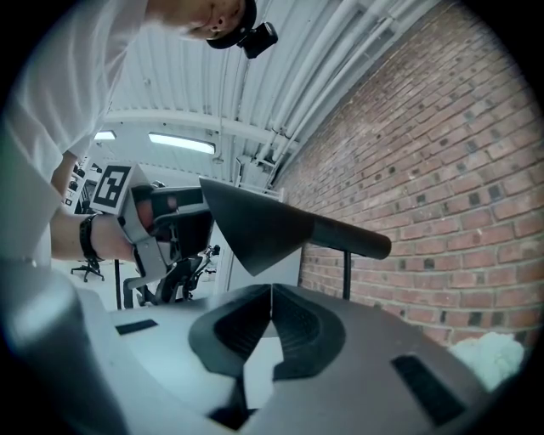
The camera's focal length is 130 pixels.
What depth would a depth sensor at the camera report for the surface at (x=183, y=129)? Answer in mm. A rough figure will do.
1750

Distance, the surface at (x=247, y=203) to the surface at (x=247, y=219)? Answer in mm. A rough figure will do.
18

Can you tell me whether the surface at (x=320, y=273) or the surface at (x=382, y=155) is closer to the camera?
surface at (x=382, y=155)

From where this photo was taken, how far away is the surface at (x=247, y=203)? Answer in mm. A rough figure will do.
135

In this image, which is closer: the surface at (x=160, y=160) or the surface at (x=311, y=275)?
surface at (x=311, y=275)

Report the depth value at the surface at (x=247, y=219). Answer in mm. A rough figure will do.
129

